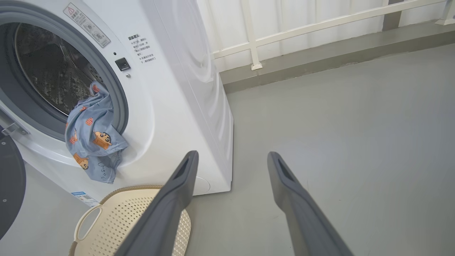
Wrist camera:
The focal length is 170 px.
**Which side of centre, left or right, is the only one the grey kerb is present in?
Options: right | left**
right

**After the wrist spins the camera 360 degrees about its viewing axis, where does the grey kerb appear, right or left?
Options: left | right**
right

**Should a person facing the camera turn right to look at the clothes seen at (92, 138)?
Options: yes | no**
yes

